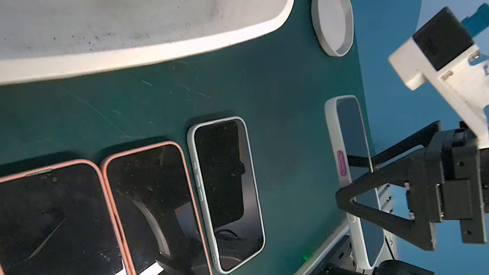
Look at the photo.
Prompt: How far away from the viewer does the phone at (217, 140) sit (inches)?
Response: about 12.0 inches

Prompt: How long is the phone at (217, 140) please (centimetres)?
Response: about 15.2 centimetres

